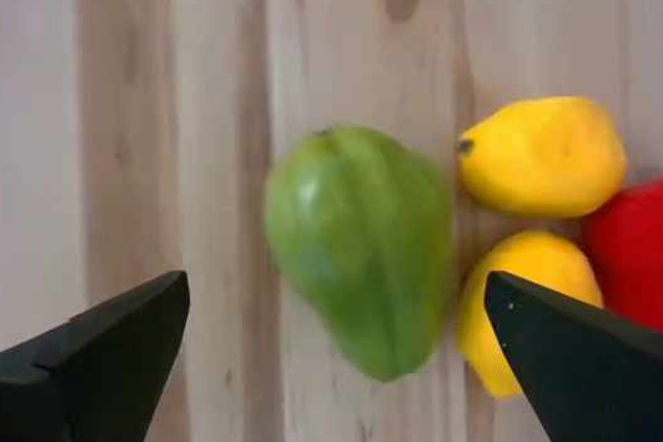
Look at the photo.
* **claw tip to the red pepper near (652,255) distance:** 122 mm
